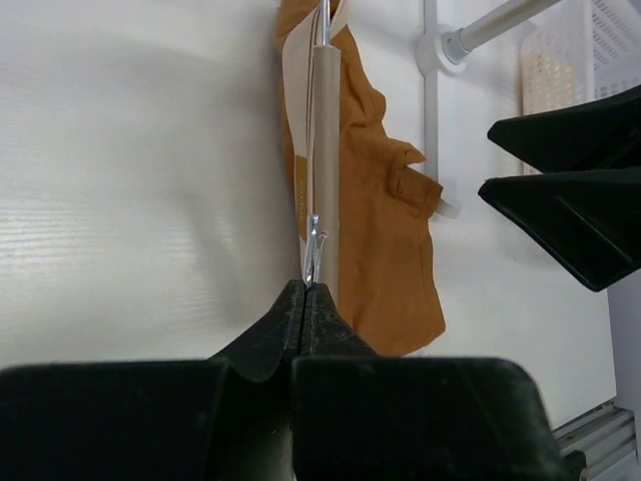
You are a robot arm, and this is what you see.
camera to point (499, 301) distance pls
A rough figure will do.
~49 centimeters
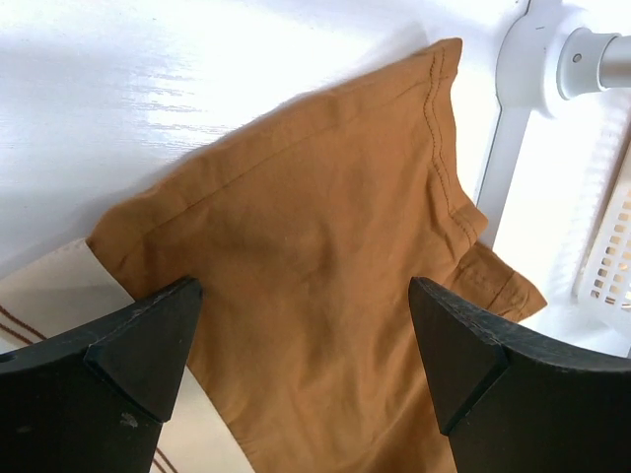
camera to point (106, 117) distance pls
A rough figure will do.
~12 centimeters
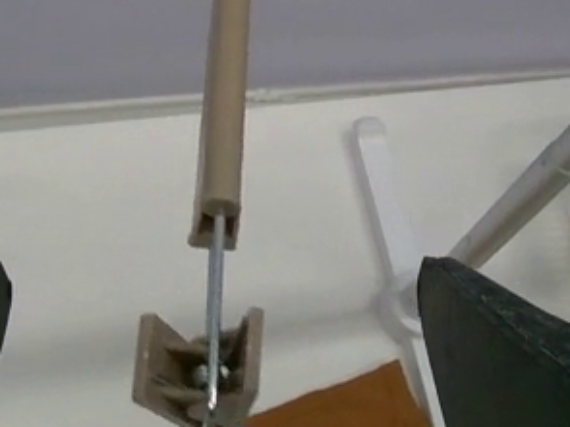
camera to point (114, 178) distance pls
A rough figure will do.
~65 centimeters
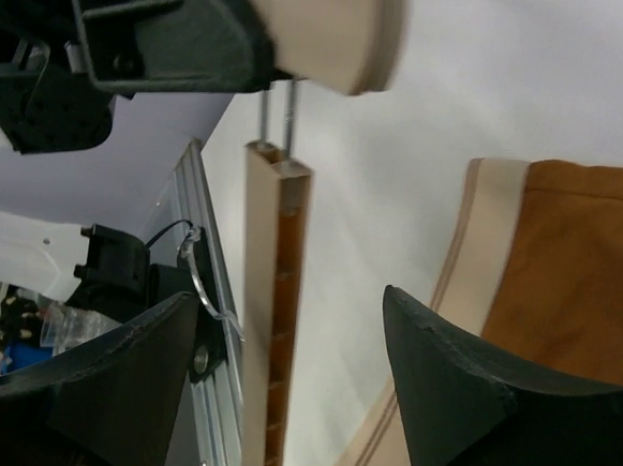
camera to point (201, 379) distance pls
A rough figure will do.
~46 centimeters
